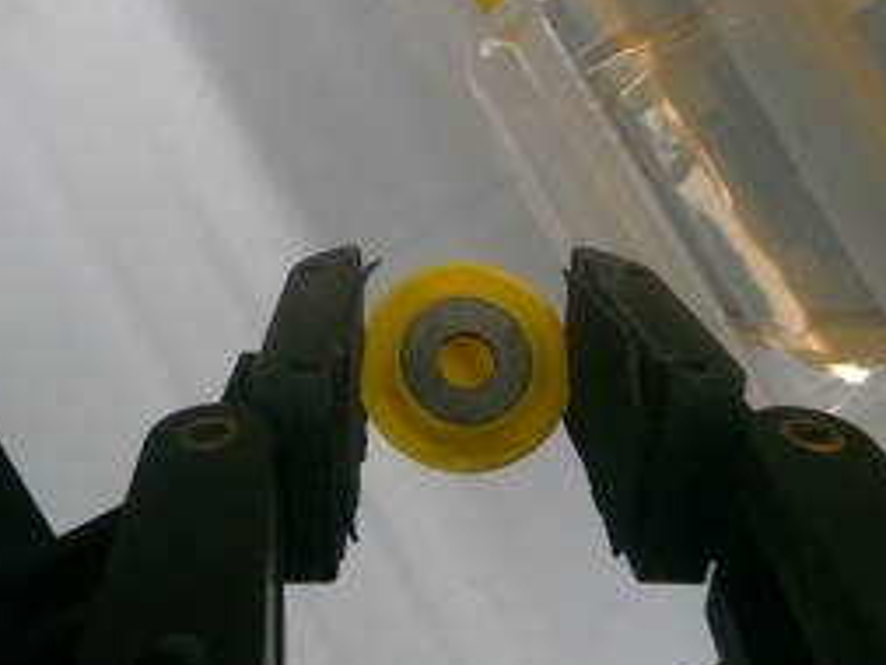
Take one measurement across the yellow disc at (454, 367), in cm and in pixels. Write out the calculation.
Real size ≈ 2.3 cm
Edge pixels: (365, 367), (565, 367)
Size in pixels = 565 − 365 = 200 px
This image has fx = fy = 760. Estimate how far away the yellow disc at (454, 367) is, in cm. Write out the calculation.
Depth = focal length × real size / size in pixels = 760 × 2.3 / 200 = 8.7 cm
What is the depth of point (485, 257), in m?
0.412
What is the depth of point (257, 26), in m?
0.413
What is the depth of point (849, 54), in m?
0.163
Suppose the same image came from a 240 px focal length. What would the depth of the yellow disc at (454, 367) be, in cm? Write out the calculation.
Depth = focal length × real size / size in pixels = 240 × 2.3 / 200 = 2.8 cm
